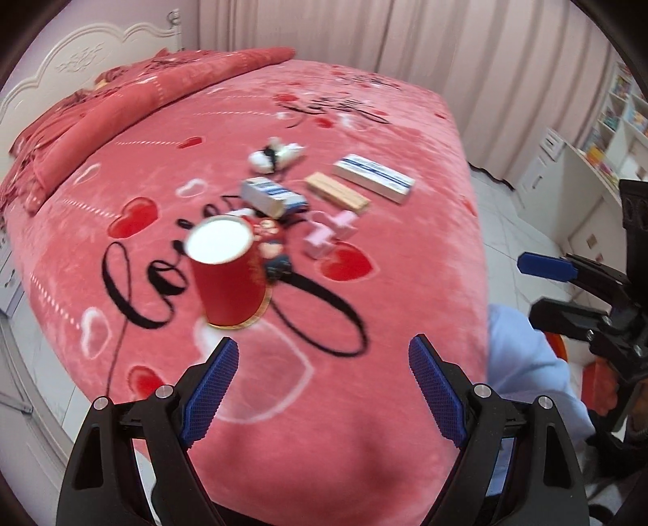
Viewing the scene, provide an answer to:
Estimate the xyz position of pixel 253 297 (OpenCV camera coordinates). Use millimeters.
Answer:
(-57, 15, 204)

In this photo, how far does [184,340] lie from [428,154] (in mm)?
550

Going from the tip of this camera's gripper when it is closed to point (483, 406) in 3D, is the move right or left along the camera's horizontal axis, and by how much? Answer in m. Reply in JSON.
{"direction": "right", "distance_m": 0.053}

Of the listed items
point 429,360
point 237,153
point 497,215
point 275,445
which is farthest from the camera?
point 497,215

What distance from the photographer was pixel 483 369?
0.23 m

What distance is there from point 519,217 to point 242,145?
1857mm

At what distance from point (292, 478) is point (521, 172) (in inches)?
90.41

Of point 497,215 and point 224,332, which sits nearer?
point 224,332

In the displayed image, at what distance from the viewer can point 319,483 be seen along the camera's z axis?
0.472 ft

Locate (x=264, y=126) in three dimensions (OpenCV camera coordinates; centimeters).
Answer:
(-12.4, -32.8, 45.6)

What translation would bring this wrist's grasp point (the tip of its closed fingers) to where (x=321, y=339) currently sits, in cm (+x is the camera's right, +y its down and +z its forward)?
(0.0, 1.8, 8.3)

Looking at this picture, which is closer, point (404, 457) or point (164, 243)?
point (404, 457)

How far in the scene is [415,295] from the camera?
0.818 feet

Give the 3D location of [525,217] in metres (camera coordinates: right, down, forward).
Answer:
(1.487, -0.450, 1.327)

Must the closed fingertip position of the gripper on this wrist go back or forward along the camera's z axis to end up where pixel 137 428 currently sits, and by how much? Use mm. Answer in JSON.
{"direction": "back", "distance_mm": 76}

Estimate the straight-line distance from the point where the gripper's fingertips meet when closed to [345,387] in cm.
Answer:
8.3

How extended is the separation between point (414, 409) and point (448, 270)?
0.17 meters

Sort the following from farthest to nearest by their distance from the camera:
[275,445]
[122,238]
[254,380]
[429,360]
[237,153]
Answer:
[237,153]
[122,238]
[254,380]
[275,445]
[429,360]

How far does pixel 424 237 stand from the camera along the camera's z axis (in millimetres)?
302

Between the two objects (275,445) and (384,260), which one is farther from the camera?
(384,260)

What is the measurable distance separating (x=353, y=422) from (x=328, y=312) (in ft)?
0.33

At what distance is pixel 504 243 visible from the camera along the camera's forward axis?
114.8 cm

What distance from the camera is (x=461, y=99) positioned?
1.22 metres

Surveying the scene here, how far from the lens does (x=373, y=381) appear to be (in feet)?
0.64

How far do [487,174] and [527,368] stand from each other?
2.04 meters

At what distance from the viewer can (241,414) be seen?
0.552 ft

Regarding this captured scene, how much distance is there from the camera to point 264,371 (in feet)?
0.63
